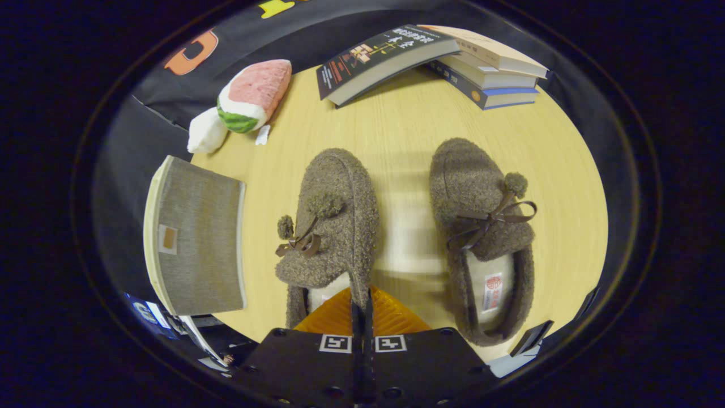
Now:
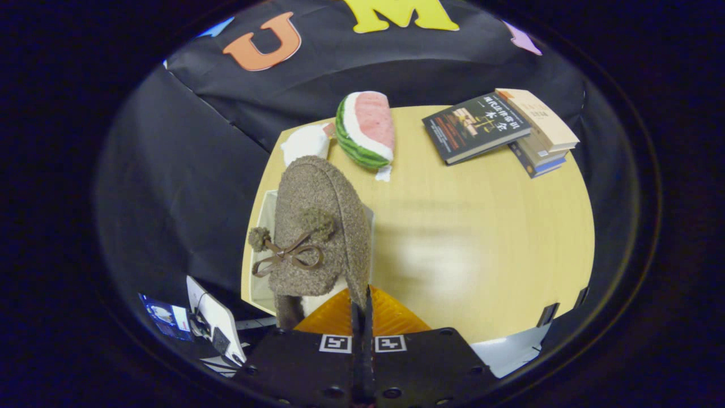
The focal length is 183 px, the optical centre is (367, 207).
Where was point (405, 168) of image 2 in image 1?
[287, 124]
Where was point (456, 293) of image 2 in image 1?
hidden
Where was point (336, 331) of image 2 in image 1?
on the gripper
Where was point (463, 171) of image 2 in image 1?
[359, 111]
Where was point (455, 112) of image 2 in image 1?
[352, 50]
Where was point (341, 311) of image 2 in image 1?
on the gripper
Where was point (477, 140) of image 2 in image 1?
[367, 65]
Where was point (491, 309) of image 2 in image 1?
hidden
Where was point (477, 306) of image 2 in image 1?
hidden
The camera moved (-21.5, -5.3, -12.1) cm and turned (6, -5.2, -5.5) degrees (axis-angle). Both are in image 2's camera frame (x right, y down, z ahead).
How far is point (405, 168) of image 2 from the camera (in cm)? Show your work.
In image 1: (287, 124)
Lens distortion: too large to triangulate
Depth ≈ 45.6 cm
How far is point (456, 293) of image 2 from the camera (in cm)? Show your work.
In image 1: hidden, so can't triangulate
Depth ≈ 30.9 cm
